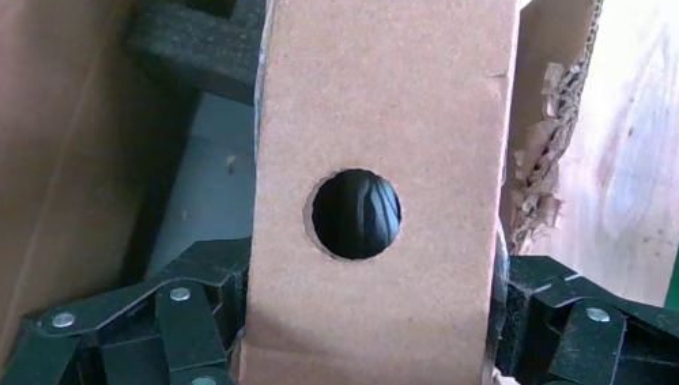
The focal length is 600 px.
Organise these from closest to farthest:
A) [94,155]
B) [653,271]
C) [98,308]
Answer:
1. [98,308]
2. [94,155]
3. [653,271]

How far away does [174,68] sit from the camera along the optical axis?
45.8cm

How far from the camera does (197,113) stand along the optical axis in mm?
501

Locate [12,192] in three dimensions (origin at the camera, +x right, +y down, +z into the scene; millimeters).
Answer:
(-210, 0, 372)

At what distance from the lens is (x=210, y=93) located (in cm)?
50.0

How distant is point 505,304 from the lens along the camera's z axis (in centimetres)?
12.8

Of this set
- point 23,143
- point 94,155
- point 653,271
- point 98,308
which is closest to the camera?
point 98,308

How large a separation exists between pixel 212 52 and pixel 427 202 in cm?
34.4

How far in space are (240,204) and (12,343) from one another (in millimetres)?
207

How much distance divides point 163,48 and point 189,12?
0.107 ft

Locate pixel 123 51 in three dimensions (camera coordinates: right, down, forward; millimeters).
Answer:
(-169, -110, 456)

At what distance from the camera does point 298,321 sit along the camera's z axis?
0.125 meters

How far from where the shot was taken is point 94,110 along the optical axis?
444mm

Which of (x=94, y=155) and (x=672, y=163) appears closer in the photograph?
(x=94, y=155)

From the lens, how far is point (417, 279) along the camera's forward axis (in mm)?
124

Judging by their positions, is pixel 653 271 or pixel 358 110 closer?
pixel 358 110

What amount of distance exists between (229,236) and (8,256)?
7.17 inches

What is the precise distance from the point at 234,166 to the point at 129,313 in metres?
0.417

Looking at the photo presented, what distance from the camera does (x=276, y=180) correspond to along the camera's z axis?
0.404ft

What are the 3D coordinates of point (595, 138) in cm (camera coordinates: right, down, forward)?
(43.9, -9.3, 104.1)

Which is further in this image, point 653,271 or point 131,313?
point 653,271

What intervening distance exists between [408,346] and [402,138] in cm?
4.4

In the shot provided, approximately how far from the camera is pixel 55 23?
0.364 m
